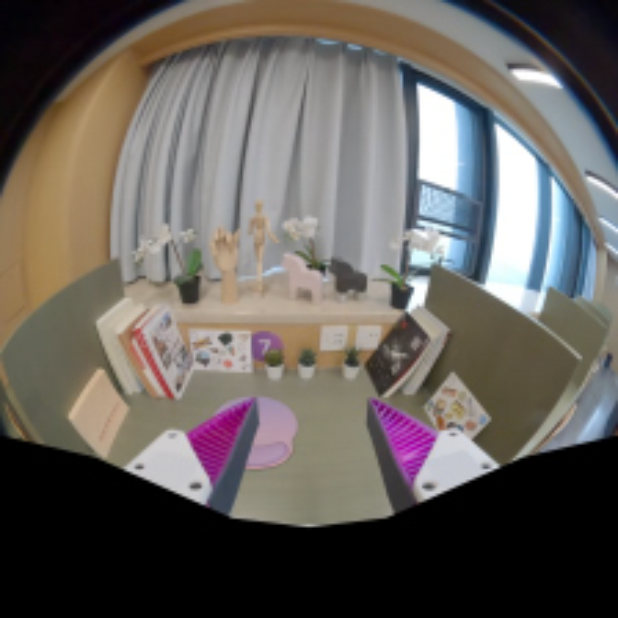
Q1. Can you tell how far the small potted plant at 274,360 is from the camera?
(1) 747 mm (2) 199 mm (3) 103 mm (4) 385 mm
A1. 1

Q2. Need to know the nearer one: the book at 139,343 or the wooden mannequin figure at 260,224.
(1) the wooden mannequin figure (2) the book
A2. 2

